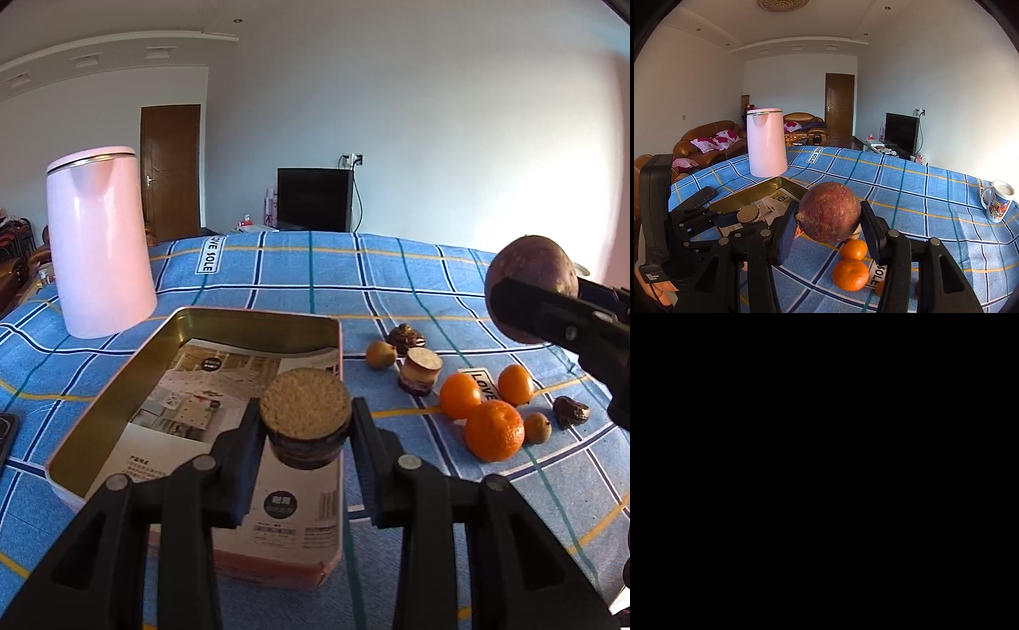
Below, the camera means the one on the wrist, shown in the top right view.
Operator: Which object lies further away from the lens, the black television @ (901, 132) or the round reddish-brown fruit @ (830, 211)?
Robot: the black television
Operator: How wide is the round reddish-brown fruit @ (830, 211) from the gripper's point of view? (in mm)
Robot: approximately 44mm
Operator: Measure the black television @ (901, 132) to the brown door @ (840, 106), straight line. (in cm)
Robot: approximately 294.2cm
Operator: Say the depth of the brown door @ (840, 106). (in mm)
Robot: approximately 4202mm
